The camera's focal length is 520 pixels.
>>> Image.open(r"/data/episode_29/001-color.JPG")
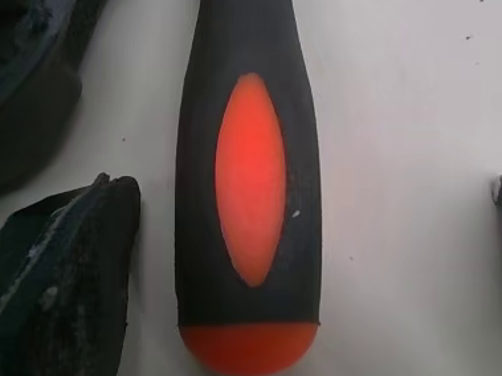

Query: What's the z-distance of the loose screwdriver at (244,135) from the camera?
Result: 0.084 metres
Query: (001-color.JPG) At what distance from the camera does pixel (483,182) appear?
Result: 0.102 metres
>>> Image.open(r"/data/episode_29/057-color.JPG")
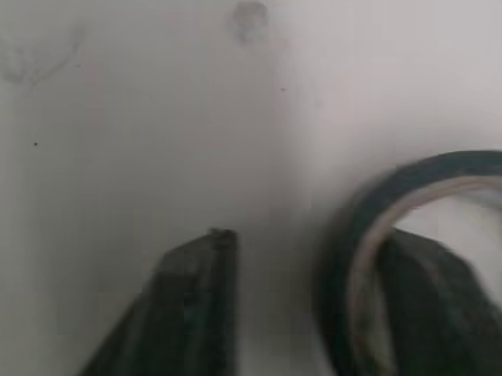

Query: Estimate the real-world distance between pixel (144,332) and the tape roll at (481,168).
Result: 0.062 metres
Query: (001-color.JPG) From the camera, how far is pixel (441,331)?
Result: 0.094 metres
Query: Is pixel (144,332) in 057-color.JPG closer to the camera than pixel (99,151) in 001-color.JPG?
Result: yes
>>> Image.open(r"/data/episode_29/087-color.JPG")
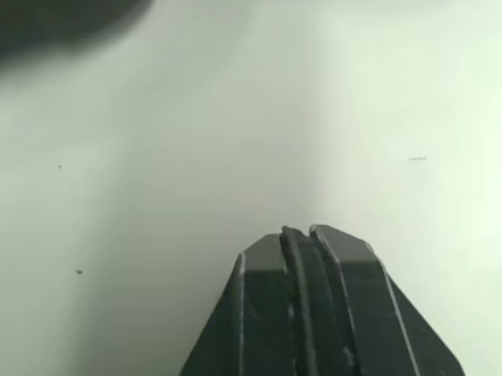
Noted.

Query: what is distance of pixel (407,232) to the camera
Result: 0.107 metres
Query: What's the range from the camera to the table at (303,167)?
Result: 0.115 metres
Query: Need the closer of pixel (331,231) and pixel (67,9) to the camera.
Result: pixel (331,231)
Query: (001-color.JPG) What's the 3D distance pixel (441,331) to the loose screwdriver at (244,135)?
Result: 0.051 metres
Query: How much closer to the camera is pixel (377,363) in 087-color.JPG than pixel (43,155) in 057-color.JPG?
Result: 0.038 metres
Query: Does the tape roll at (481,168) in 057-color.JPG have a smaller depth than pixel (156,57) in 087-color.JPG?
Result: yes
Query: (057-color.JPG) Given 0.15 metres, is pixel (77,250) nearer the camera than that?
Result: yes
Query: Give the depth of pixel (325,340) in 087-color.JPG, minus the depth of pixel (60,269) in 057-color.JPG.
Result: -0.033 metres
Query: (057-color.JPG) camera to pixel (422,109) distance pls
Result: 0.100 metres
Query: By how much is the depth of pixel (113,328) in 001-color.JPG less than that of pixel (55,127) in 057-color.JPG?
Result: 0.020 metres
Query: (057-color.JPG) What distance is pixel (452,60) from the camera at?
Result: 0.100 metres
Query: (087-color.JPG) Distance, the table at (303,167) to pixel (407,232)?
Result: 0.026 metres
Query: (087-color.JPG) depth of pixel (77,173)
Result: 0.116 metres
